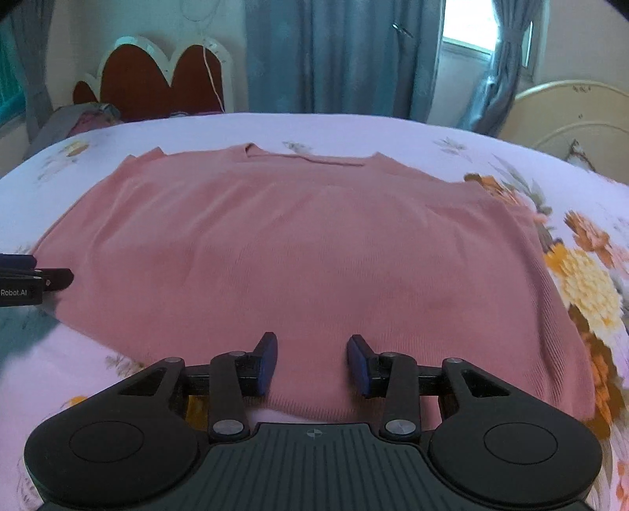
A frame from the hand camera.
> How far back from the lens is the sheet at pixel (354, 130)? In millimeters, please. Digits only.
418
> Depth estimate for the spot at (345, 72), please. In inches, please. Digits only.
41.4
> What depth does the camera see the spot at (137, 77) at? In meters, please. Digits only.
1.196
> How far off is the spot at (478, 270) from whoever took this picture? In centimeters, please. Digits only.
20.4
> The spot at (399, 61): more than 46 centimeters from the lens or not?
Yes
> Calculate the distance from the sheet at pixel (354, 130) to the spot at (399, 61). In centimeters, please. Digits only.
87.4
